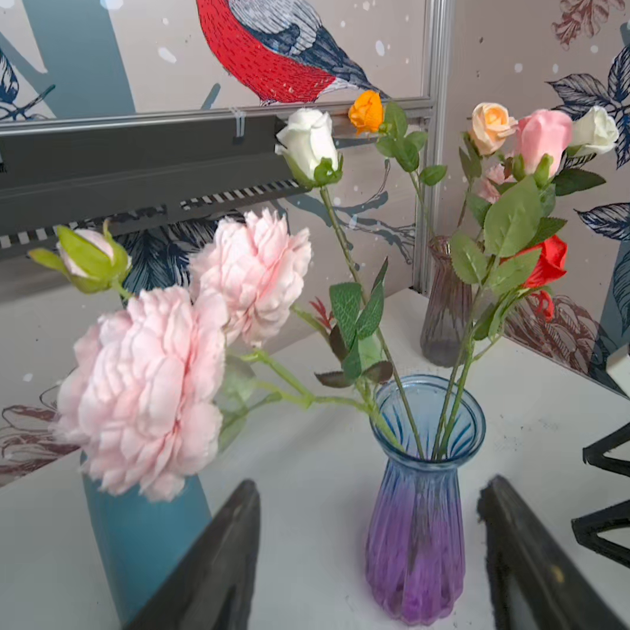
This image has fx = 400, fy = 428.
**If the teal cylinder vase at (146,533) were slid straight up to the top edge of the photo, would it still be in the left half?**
yes

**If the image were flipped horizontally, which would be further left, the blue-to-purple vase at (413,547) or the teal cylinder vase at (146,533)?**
the blue-to-purple vase

